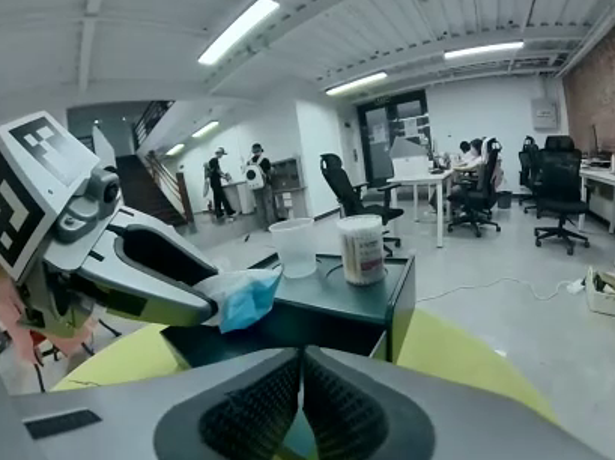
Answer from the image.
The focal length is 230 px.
Query: What's the actual width across the packet?
(A) 5.5 cm
(B) 11.3 cm
Result: (A)
Query: Guess how far the packet is from the lens.
(A) 16.4 cm
(B) 11.5 cm
(C) 8.0 cm
Result: (A)
Query: What's the depth of the box in this frame?
(A) 25.7 cm
(B) 13.6 cm
Result: (A)
